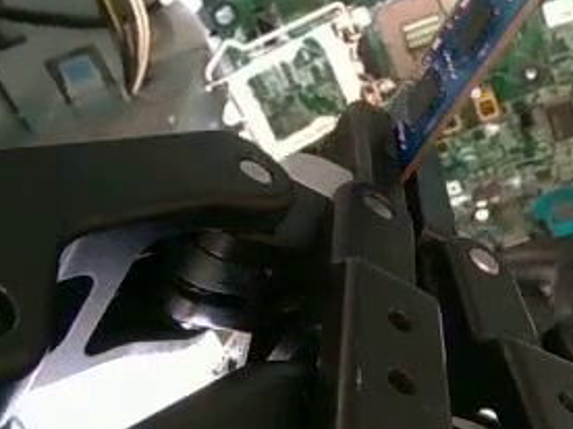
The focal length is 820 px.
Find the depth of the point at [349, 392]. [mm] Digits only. 77
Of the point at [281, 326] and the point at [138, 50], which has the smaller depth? point at [281, 326]
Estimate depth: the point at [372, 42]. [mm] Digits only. 362
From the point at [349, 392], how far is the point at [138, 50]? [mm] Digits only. 304
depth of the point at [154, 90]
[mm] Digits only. 358
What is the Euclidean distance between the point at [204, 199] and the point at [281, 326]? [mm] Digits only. 22
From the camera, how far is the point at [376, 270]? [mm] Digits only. 99
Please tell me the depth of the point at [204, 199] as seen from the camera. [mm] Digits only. 101
